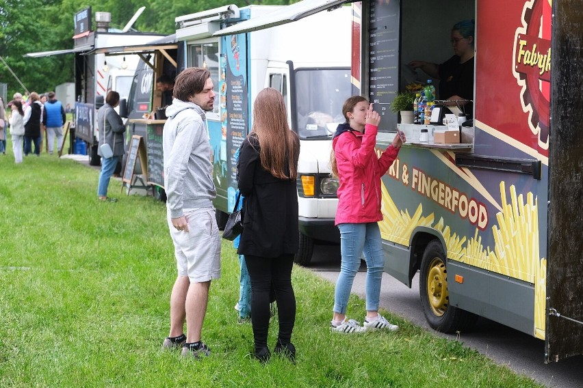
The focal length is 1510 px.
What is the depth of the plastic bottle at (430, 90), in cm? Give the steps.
Endpoints: (430, 79), (430, 102)
Physical span ~ 17.6 cm
Span in the image = 102 - 79 = 23 px
Distance from the camera = focal length * physical span / span in the image = 1510 * 17.6 / 23 = 1155.5 cm
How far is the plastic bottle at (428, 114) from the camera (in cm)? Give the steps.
Endpoints: (429, 102), (425, 124)
Physical span ~ 17.5 cm
Span in the image = sqrt((429 - 425)**2 + (124 - 102)**2) = 22 px
Distance from the camera = focal length * physical span / span in the image = 1510 * 17.5 / 22 = 1201.1 cm
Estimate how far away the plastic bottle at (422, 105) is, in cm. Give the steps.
Endpoints: (424, 92), (420, 124)
Physical span ~ 25.0 cm
Span in the image = sqrt((424 - 420)**2 + (124 - 92)**2) = 32 px
Distance from the camera = focal length * physical span / span in the image = 1510 * 25.0 / 32 = 1179.7 cm
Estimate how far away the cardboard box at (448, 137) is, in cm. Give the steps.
Endpoints: (433, 137), (460, 137)
Physical span ~ 18.7 cm
Span in the image = 460 - 433 = 27 px
Distance from the camera = focal length * physical span / span in the image = 1510 * 18.7 / 27 = 1045.8 cm
